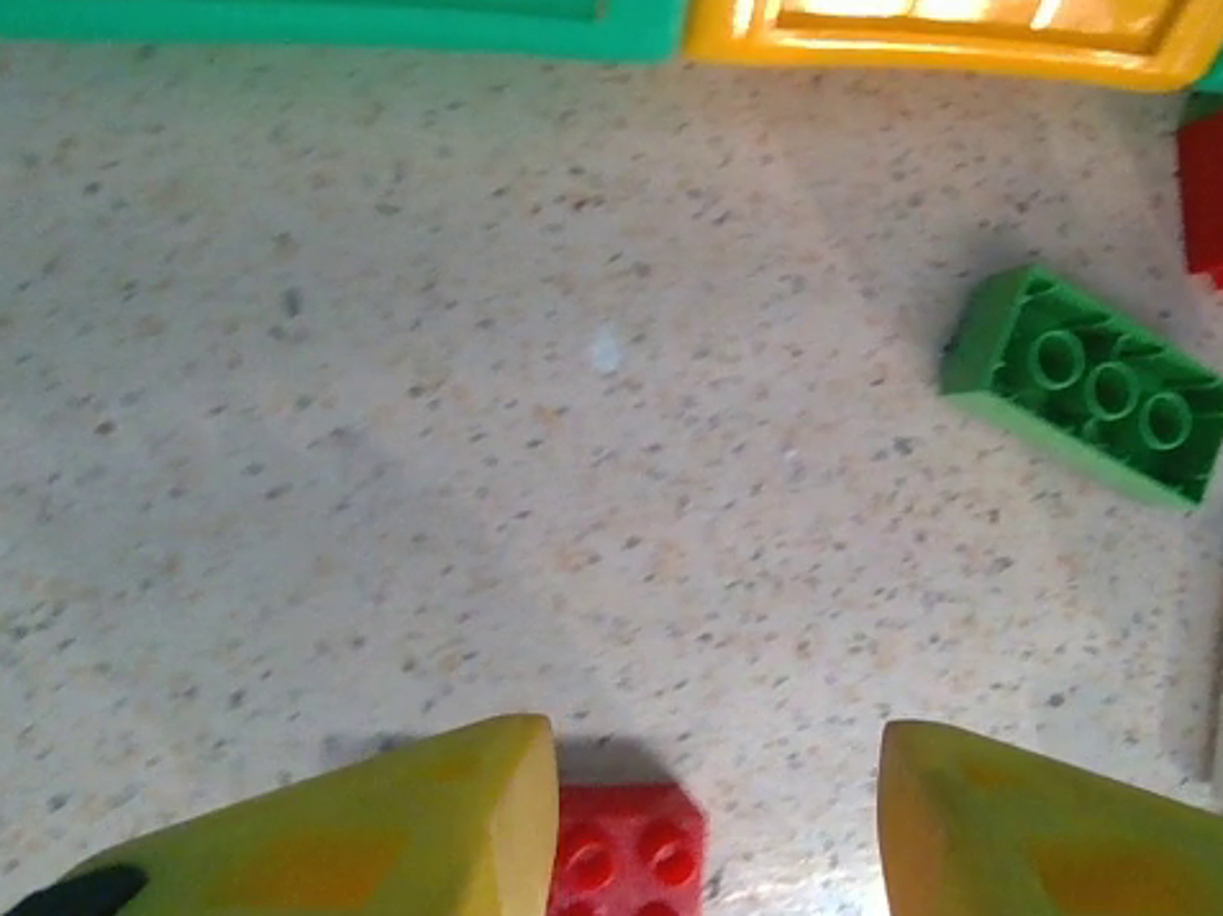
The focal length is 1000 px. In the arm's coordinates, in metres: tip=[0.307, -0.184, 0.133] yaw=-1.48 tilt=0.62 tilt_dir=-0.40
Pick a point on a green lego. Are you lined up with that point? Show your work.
Green lego: pixel (1042, 363)
Going straight down, the gripper lands at: (536, 607)
Offset right in the picture: about 0.113 m
Offset up in the picture: about 0.053 m
Picture right, in the arm's axes = (cos(yaw), sin(yaw)) = (cos(-1.48), sin(-1.48)) = (0.091, -0.996)
Picture up, in the arm's axes = (-sin(yaw), cos(yaw)) = (0.996, 0.091)
Move = offset right * picture right + offset up * picture up = 0.113 * (0.091, -0.996) + 0.053 * (0.996, 0.091) = (0.063, -0.108) m
New position = tip + move = (0.307, -0.184) + (0.063, -0.108) = (0.370, -0.292) m
Distance to move = sqrt(0.063^2 + (-0.108)^2) = 0.125 m
Lined up (within 0.02 m)? 0.125 >= 0.02, so no
